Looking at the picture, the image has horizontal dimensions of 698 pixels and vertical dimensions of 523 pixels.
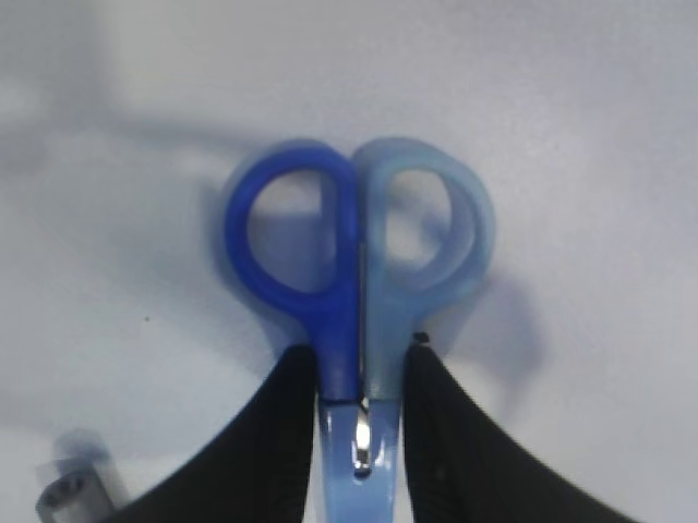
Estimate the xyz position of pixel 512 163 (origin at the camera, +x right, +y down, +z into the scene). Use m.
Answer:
(0.033, -0.016, 0.108)

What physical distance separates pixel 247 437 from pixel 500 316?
2.50 inches

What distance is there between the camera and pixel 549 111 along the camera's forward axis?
10.5cm

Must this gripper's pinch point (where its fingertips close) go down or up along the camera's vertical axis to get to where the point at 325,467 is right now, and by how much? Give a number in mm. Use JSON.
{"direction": "down", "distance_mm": 19}

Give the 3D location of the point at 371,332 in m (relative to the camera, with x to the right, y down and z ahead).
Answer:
(0.004, 0.018, 0.111)

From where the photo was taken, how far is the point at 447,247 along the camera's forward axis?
0.113 meters

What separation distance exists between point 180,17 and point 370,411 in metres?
0.085

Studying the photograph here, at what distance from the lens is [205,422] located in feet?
0.401

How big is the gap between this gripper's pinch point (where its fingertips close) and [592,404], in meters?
0.057

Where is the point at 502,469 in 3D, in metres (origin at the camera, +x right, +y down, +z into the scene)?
(0.021, 0.030, 0.073)

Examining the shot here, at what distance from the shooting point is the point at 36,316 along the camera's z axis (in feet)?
0.361

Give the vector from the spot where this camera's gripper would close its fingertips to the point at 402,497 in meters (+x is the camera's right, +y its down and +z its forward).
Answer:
(0.011, 0.031, 0.014)

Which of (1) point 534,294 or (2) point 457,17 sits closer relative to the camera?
(2) point 457,17

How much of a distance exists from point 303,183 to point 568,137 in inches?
2.10

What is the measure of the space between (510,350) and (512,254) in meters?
0.024

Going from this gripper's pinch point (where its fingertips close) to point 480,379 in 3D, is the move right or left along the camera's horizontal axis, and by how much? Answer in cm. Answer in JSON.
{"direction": "right", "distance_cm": 2.8}

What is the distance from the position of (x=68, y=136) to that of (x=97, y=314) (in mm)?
36

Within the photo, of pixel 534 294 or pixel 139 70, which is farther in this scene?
pixel 534 294

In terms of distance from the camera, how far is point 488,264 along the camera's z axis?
0.115 meters

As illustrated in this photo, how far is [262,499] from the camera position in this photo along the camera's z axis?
67 mm

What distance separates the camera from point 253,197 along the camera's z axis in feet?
0.341

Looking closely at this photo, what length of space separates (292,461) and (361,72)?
6.9 centimetres

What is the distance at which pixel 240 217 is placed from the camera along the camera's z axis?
104mm

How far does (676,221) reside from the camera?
4.55 inches
